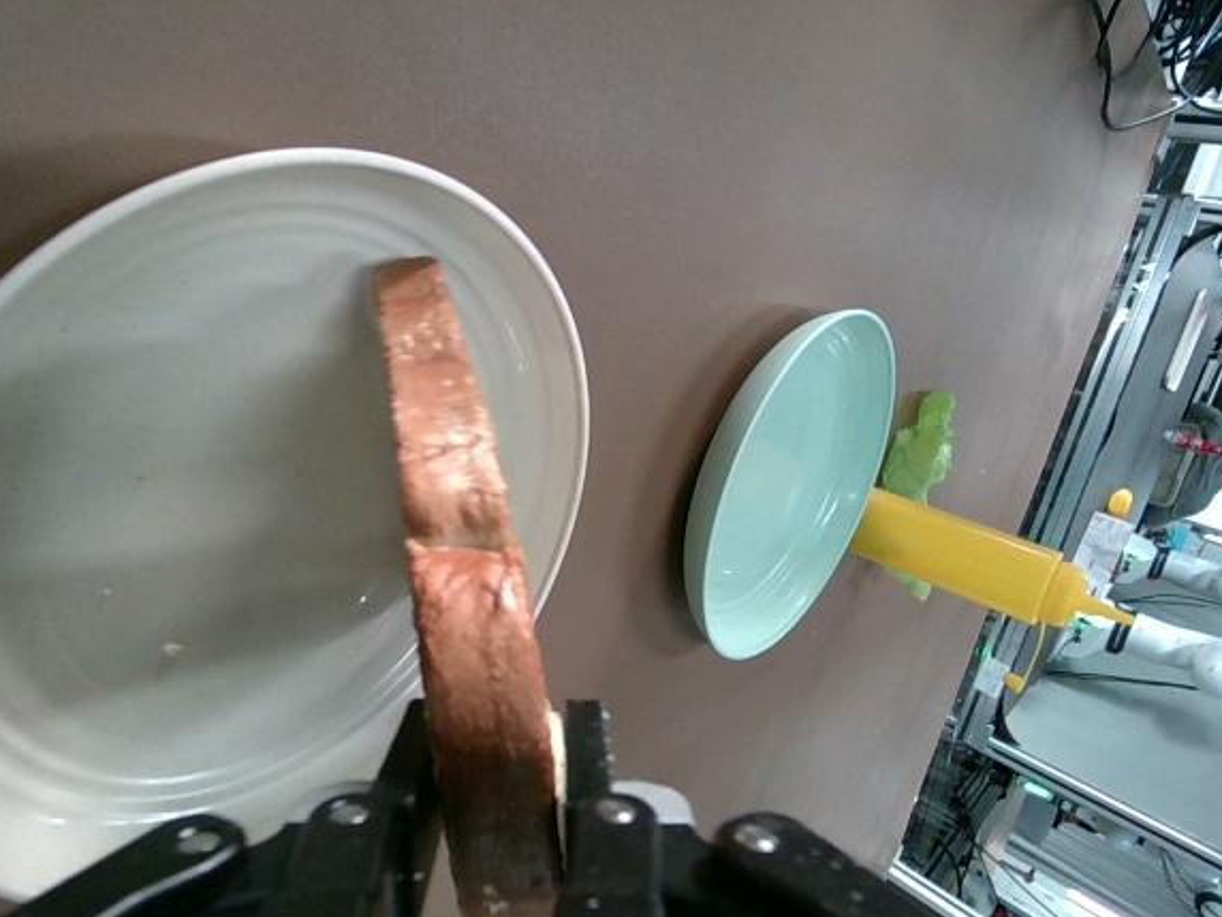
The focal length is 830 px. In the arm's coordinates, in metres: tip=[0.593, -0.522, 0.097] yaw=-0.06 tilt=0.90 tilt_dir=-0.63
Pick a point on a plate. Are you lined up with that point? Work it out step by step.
Plate: at (148, 556)
Spot straight below the gripper: (254, 546)
Offset right in the picture ≈ -0.026 m
Offset up in the picture ≈ 0.012 m
Picture right, in the arm's axes = (cos(yaw), sin(yaw)) = (cos(-0.06), sin(-0.06)) = (0.998, -0.060)
Picture up, in the arm's axes = (-sin(yaw), cos(yaw)) = (0.060, 0.998)
Move = offset right · picture right + offset up · picture up = -0.026 · (0.998, -0.060) + 0.012 · (0.060, 0.998) = (-0.025, 0.014) m
Goal = tip + move = (0.593, -0.522) + (-0.025, 0.014) = (0.568, -0.508) m
Length of the move = √((-0.025)² + 0.014²) = 0.029 m
Lined up (within 0.02 m)? 0.029 ≥ 0.02, so no
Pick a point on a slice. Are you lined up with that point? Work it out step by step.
Slice: at (458, 533)
Spot straight below the gripper: (254, 546)
Offset right in the picture ≈ 0.002 m
Offset up in the picture ≈ 0.046 m
Picture right, in the arm's axes = (cos(yaw), sin(yaw)) = (cos(-0.06), sin(-0.06)) = (0.998, -0.060)
Picture up, in the arm's axes = (-sin(yaw), cos(yaw)) = (0.060, 0.998)
Move = offset right · picture right + offset up · picture up = 0.002 · (0.998, -0.060) + 0.046 · (0.060, 0.998) = (0.005, 0.046) m
Goal = tip + move = (0.593, -0.522) + (0.005, 0.046) = (0.598, -0.476) m
Length of the move = √(0.005² + 0.046²) = 0.046 m
Lined up (within 0.02 m)? 0.046 ≥ 0.02, so no
